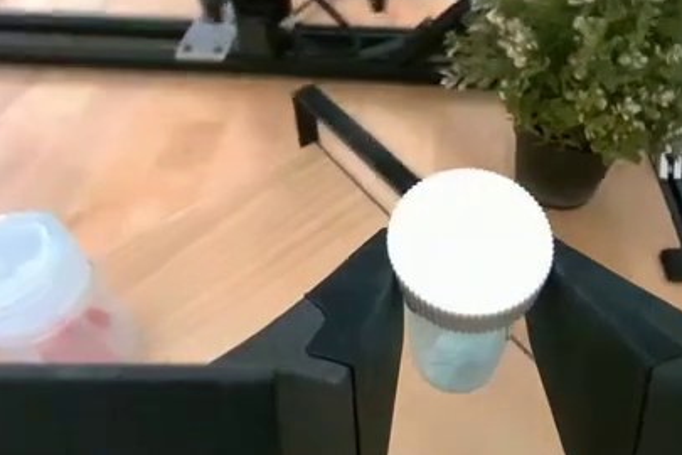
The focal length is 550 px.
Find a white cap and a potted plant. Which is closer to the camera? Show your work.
White cap: at (467, 226), depth ≈ 9.5 cm
Potted plant: at (607, 12), depth ≈ 28.8 cm
Depths: 9.5 < 28.8
Answer: white cap
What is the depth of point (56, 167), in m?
0.451
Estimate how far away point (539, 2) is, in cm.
30.5
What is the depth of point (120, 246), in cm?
22.7
